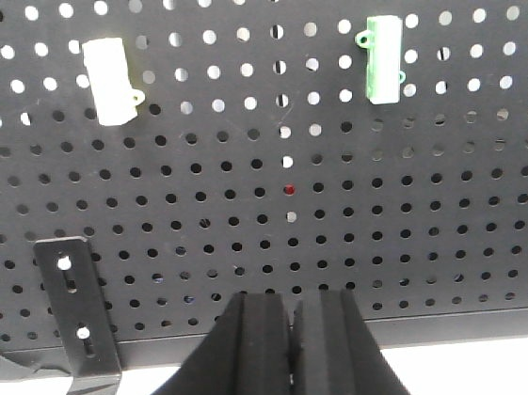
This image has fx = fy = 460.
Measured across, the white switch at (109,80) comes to 18 mm.
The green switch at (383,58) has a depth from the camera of 213 mm.
